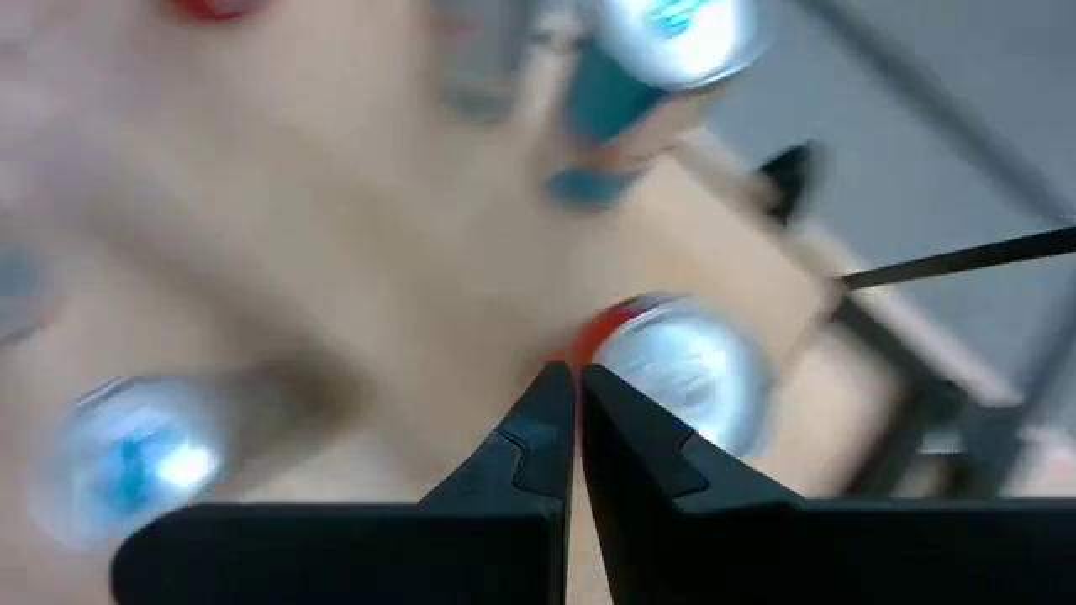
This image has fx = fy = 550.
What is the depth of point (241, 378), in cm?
29.7
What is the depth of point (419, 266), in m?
0.273
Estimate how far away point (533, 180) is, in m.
0.286
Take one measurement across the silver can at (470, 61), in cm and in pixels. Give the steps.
True span ~ 3.7 cm
Edge pixels: (436, 61), (522, 61)
Span in pixels = 522 - 436 = 86 px
